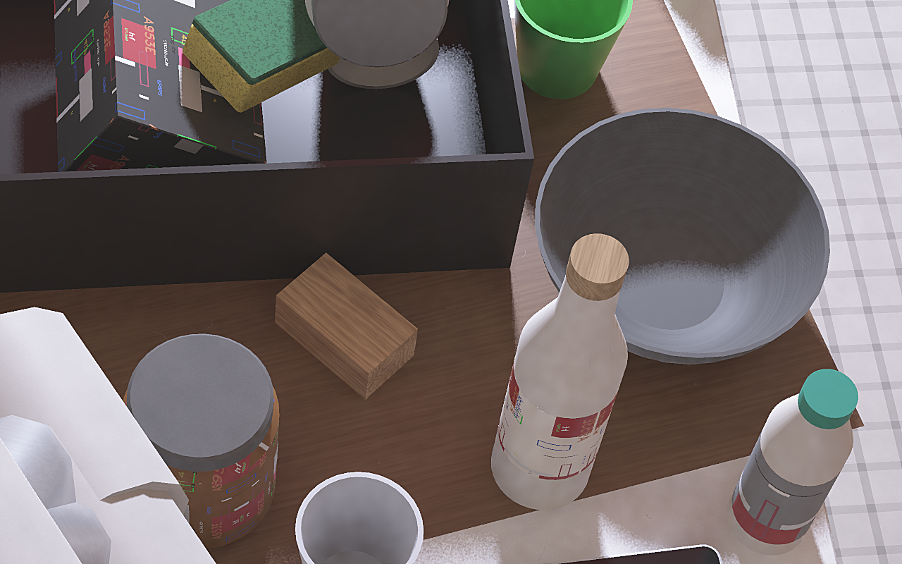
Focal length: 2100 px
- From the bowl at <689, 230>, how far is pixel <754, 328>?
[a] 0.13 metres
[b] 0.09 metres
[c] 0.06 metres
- [b] 0.09 metres
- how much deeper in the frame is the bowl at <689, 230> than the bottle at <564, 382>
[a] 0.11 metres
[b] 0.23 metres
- [b] 0.23 metres
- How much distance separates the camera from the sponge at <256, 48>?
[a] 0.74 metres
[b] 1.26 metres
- [b] 1.26 metres
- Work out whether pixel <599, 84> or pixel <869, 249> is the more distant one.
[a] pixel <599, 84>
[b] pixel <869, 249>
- [b] pixel <869, 249>
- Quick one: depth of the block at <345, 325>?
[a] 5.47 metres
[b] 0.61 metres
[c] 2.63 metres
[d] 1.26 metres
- [d] 1.26 metres
